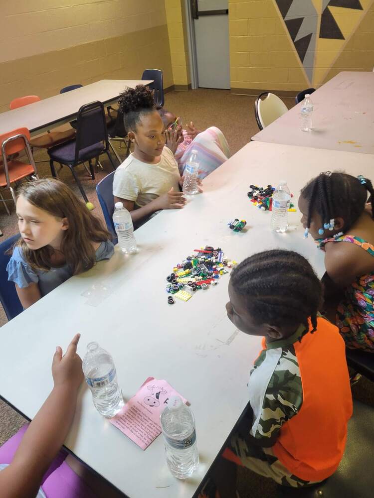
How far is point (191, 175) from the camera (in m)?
1.922
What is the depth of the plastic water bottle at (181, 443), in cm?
78.0
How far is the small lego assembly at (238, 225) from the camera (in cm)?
157.0
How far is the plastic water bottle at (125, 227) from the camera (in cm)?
148.4
